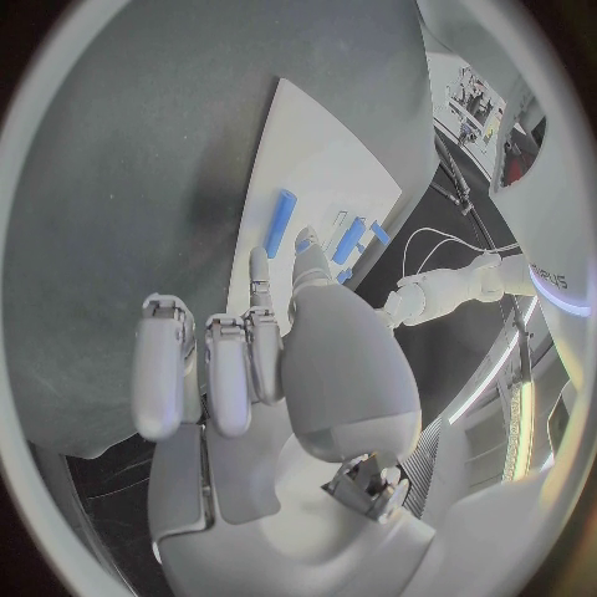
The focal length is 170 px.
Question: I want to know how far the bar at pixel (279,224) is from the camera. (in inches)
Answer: 5.1 inches

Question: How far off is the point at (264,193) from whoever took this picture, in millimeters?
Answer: 115 millimeters

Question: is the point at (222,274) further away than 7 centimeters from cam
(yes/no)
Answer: Yes

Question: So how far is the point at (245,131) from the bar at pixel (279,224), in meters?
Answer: 0.062 meters

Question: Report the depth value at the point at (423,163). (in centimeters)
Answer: 30.5 centimeters

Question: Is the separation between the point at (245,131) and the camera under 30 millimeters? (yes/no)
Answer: No

